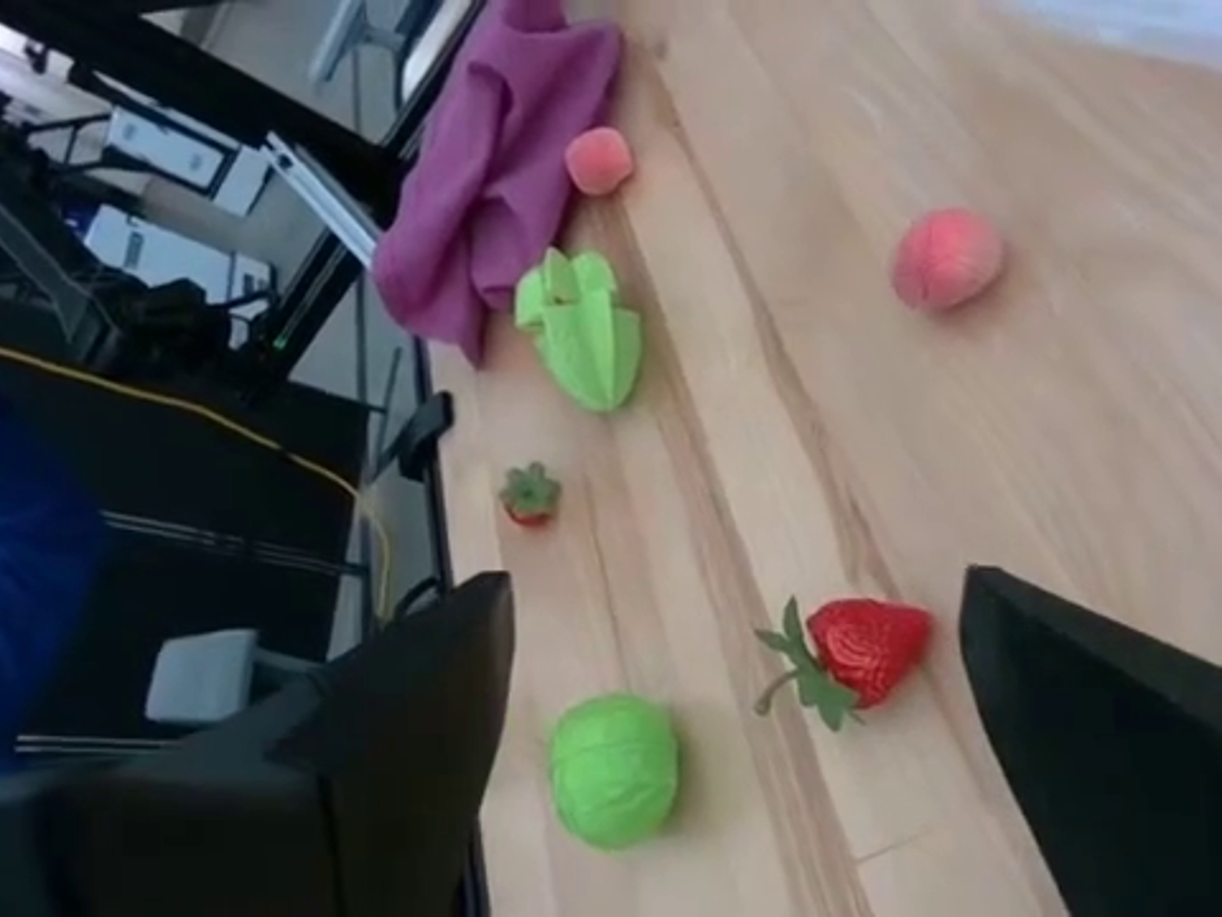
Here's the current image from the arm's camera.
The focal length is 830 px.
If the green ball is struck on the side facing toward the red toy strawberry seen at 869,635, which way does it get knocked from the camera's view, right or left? left
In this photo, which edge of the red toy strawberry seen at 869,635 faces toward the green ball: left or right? left
